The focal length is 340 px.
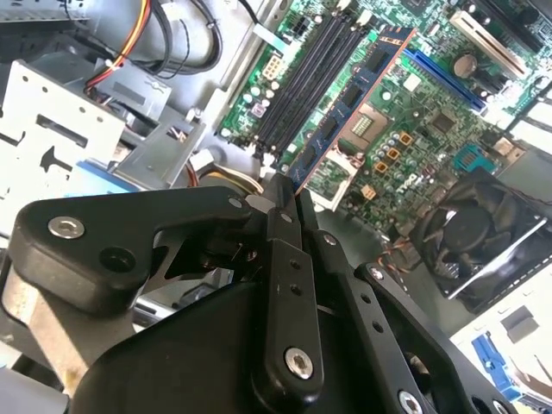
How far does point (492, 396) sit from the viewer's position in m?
0.079

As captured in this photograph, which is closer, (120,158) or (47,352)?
(47,352)

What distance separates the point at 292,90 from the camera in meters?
0.319

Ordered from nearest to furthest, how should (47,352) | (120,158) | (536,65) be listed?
(47,352) < (120,158) < (536,65)

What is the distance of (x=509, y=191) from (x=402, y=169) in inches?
4.42

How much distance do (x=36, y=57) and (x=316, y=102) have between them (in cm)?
22.7

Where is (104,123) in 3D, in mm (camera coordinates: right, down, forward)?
(-97, -47, 192)

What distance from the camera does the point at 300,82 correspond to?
0.315 m

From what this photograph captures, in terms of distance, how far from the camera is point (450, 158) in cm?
35.9

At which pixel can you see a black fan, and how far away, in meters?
(461, 237), 0.288 meters

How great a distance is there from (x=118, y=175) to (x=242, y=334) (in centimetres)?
17.1

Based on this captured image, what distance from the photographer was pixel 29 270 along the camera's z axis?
2.53 inches

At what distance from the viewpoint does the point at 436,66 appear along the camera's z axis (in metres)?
0.306

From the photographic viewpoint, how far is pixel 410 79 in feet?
1.047

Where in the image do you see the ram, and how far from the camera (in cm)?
(349, 98), 14.7 cm

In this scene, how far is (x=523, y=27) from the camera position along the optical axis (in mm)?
294

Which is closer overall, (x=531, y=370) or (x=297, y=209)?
(x=297, y=209)

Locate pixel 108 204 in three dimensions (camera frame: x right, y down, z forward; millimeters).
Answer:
(-40, 0, 80)

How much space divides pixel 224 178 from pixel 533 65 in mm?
318
